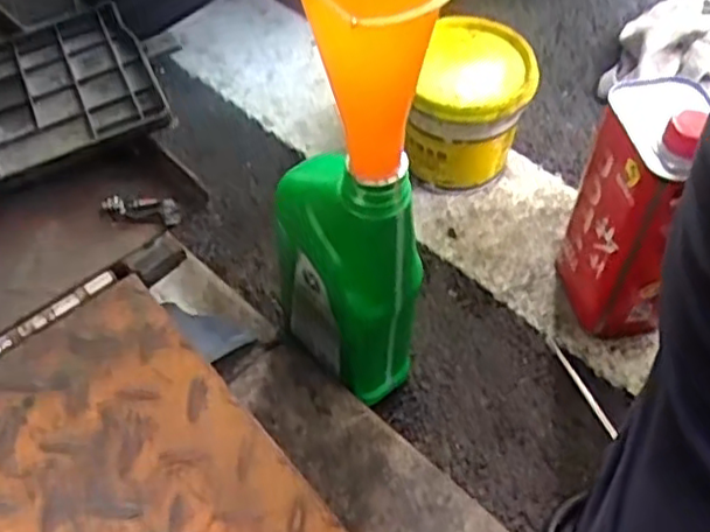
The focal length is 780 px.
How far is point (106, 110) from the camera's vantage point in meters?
0.49

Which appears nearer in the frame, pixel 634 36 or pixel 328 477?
pixel 328 477

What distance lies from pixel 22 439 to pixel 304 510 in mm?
147

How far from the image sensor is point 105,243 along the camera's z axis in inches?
17.81

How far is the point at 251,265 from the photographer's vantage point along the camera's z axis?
0.68 meters

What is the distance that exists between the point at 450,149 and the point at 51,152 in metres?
0.35

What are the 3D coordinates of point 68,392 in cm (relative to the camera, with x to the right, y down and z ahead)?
(-14.9, 6.6, 40.8)

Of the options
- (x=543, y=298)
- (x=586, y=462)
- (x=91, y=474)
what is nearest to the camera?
(x=91, y=474)

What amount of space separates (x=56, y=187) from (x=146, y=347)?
4.66 inches

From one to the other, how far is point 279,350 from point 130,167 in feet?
0.61

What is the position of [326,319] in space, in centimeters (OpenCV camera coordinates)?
(-2.0, 3.7, 54.3)

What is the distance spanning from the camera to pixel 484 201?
2.413 ft

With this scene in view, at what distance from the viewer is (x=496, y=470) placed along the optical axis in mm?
581

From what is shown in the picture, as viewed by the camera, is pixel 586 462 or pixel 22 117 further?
pixel 586 462

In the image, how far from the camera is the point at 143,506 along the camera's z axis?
0.39 metres

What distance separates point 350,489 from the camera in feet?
1.72

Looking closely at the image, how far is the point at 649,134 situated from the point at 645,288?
13.1 centimetres

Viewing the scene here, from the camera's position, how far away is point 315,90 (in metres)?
0.84

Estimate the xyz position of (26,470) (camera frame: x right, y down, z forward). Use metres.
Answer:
(-0.163, 0.102, 0.388)

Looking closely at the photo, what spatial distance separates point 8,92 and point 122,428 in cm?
24.0

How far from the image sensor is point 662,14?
2.823 feet

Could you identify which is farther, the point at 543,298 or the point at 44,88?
the point at 543,298

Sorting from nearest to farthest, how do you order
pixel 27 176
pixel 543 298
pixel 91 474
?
1. pixel 91 474
2. pixel 27 176
3. pixel 543 298
